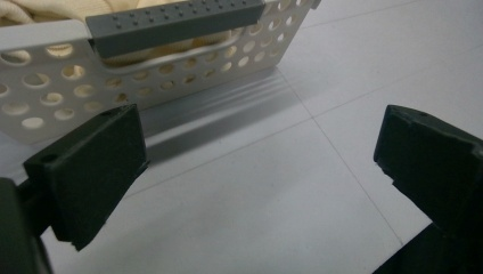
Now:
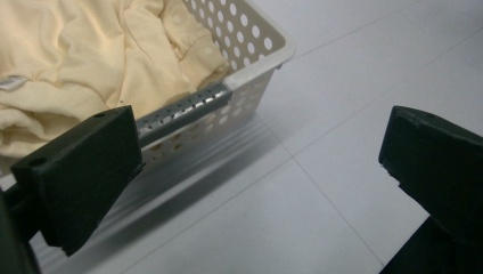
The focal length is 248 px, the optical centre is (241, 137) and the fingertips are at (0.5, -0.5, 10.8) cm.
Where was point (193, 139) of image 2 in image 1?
[207, 76]
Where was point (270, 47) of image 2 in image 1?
out of view
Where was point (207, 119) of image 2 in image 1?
[228, 51]
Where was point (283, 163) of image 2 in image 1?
[301, 122]
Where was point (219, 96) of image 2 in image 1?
[245, 7]
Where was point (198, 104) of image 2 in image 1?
[215, 9]
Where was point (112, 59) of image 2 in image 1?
out of view
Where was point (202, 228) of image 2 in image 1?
[204, 173]
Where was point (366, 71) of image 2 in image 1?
[399, 47]
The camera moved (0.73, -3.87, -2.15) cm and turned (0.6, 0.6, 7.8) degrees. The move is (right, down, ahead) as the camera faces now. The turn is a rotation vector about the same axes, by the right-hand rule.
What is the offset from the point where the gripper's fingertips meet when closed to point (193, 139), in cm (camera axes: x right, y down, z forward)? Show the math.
Match in image 1: (207, 76)
Lens distortion: small
Without the rotation = (207, 76) rotated by (-0.6, -0.6, -7.8) degrees = (197, 84)
Disparity in y = 84 - 139 = -55 px
Pixels from centre = 84 - 137 = -53 px
Depth = (focal length * move down - pixels from centre * move ahead) / disparity = (248 * (-3.87) - (-53) * (-2.15)) / (-55) = (-959.76 - 113.95) / (-55) = -1073.71 / (-55) = 19.5 cm
Right of the camera = (x - centre x) * depth / focal length = (193 - 241) * 19.5 / 248 = -3.8 cm
Down from the camera = (y - centre y) * depth / focal length = (139 - 137) * 19.5 / 248 = 0.2 cm
From the fingertips = (right, down, depth) - fingertips = (-3.8, 0.2, 19.5) - (0.5, -0.5, 10.8) = (-4.3, 0.7, 8.7) cm
Between the fingers? no
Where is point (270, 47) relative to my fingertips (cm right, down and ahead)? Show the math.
Match in image 1: out of view, so can't triangulate
Estimated depth ≈ 18.5 cm
Right of the camera = (x - centre x) * depth / focal length = (270 - 241) * 18.5 / 248 = 2.2 cm
Down from the camera = (y - centre y) * depth / focal length = (47 - 137) * 18.5 / 248 = -6.7 cm
From the fingertips = (right, down, depth) - fingertips = (2.2, -6.7, 18.5) - (0.5, -0.5, 10.8) = (1.7, -6.2, 7.7) cm
Between the fingers? no
